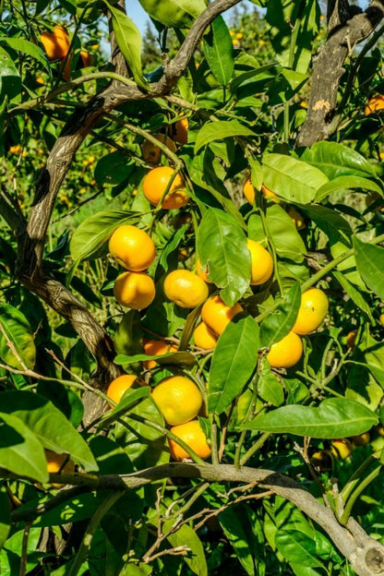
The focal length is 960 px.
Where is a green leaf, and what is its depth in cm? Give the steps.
Position in the image: (318, 420)
Edge pixels: (240, 427), (377, 416)
Apparent span = √((377 − 240)² + (427 − 416)²) = 137 px
True span ≈ 15.4 cm
Distance = focal length × true span ÷ apparent span = 960 × 15.4 ÷ 137 = 107.9 cm
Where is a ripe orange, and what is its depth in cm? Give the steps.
Position in the image: (177, 399)
Edge pixels: (163, 378), (191, 419)
Apparent span = √((191 − 163)² + (419 − 378)²) = 50 px
True span ≈ 6.3 cm
Distance = focal length × true span ÷ apparent span = 960 × 6.3 ÷ 50 = 121.0 cm
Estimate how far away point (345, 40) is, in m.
1.54
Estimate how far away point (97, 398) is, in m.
1.47
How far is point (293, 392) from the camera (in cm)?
136.1
